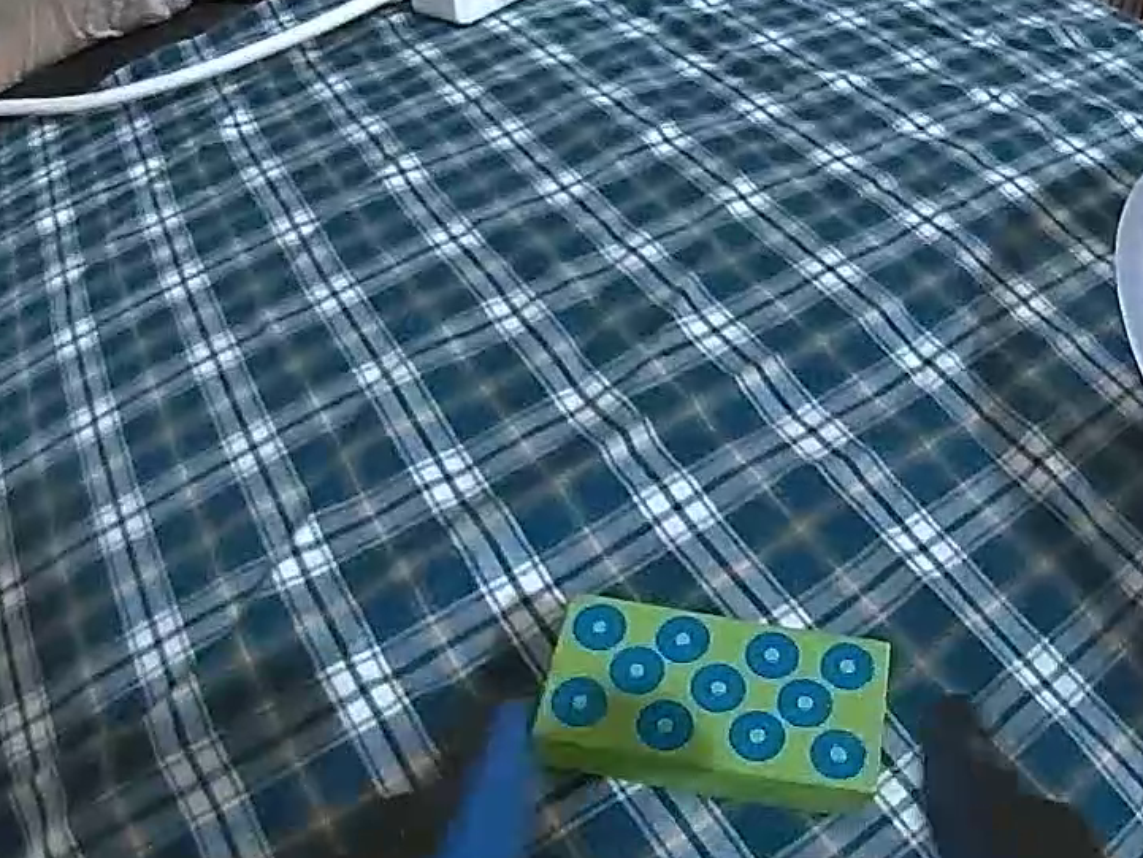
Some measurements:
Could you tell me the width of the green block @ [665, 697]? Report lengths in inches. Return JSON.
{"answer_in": 1.2}
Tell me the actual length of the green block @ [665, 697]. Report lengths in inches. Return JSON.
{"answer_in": 2.3}
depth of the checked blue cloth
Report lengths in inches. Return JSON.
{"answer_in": 7.9}
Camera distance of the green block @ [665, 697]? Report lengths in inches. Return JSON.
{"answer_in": 6.6}
